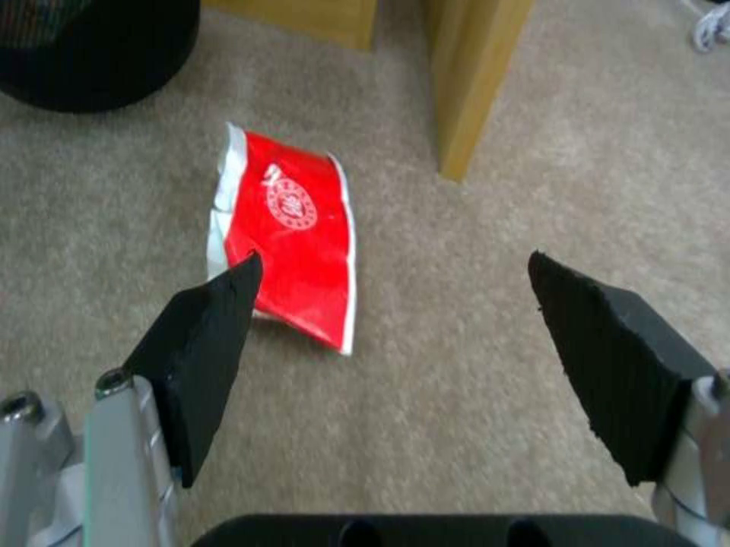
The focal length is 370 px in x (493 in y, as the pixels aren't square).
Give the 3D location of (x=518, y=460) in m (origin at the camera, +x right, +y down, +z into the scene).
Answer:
(0.111, 0.103, 0.264)

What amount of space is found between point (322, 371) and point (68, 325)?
0.176m

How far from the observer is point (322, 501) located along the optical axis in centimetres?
22.9

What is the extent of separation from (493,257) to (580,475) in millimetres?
153

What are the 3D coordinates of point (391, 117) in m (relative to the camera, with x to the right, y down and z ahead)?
(0.030, -0.132, 0.426)

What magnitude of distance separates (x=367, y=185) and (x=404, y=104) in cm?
12.4

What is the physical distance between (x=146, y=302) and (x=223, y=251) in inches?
3.30

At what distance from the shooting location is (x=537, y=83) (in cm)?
54.0

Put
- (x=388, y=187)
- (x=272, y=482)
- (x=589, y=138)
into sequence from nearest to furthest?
1. (x=272, y=482)
2. (x=388, y=187)
3. (x=589, y=138)

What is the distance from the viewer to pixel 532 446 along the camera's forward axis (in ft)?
0.889

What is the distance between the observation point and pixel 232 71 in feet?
1.333

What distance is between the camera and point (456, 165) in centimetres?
38.5

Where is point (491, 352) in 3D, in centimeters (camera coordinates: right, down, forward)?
(10.4, 5.1, 30.4)

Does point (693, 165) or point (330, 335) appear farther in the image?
point (693, 165)

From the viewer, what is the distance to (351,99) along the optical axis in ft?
1.404

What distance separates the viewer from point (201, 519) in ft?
0.700

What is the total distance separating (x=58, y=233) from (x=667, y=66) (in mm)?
908

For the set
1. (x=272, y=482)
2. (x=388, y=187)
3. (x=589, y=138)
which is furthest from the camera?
(x=589, y=138)

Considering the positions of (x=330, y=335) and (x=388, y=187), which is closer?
(x=330, y=335)

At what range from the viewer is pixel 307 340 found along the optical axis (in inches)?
10.92

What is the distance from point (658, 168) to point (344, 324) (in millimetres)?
490

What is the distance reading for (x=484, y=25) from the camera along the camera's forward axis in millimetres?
322

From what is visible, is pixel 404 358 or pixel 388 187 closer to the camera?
pixel 404 358
